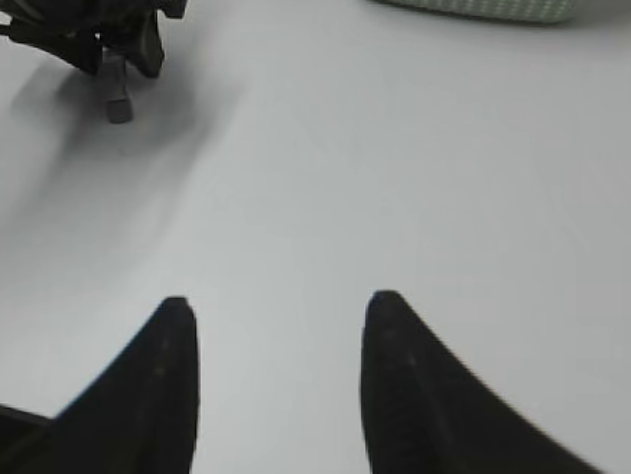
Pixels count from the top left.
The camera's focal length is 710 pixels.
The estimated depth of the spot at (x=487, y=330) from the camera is 36.7 cm.
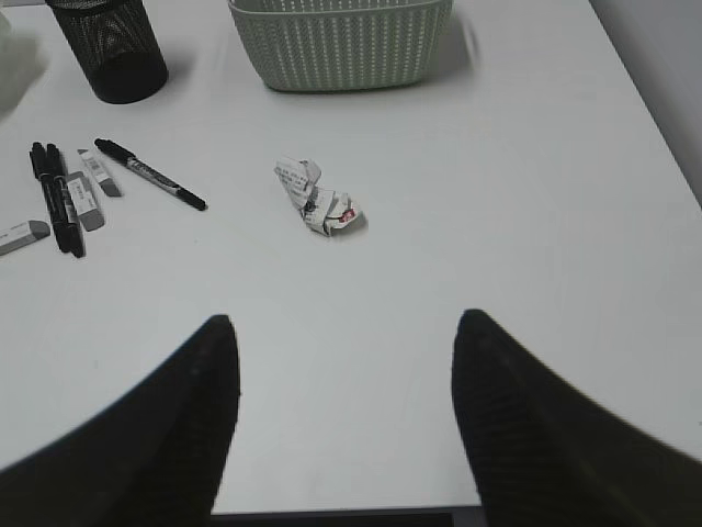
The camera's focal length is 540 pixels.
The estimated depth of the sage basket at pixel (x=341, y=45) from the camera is 47.3 cm.
